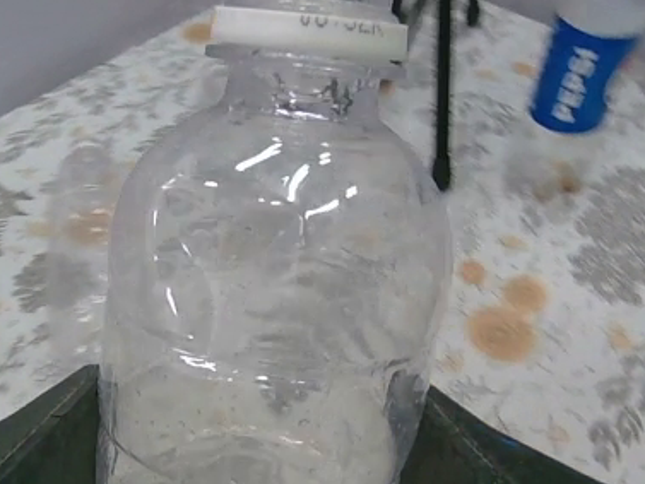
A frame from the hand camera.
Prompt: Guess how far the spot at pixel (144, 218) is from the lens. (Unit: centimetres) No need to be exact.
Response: 10 centimetres.

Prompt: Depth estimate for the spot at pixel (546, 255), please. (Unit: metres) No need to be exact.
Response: 0.51 metres.

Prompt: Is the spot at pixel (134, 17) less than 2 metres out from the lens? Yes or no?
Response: Yes.

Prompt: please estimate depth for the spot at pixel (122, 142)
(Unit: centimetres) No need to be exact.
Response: 58 centimetres.

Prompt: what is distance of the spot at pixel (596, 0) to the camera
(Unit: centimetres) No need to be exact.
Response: 44 centimetres.

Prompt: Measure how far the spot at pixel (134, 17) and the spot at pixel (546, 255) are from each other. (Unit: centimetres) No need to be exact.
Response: 48 centimetres.

